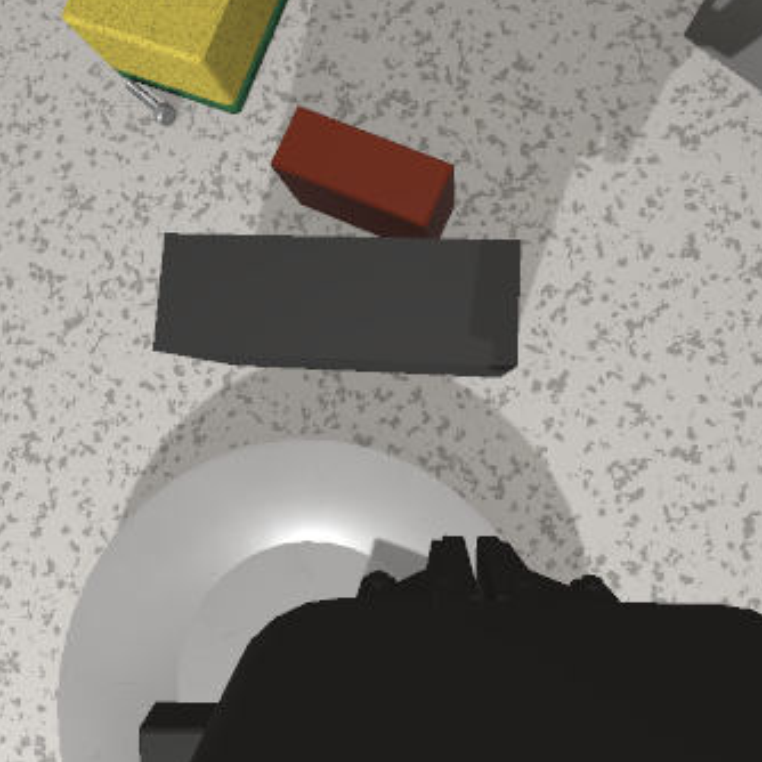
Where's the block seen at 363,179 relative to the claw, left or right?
Pretty sure it's left.
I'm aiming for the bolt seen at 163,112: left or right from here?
left
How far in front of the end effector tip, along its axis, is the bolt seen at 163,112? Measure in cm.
About 10.1 centimeters, forward only.
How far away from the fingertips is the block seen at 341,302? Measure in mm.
Approximately 83 millimeters.
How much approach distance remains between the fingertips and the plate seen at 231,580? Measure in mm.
Something like 66 millimeters.
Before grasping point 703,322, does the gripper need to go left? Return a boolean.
false
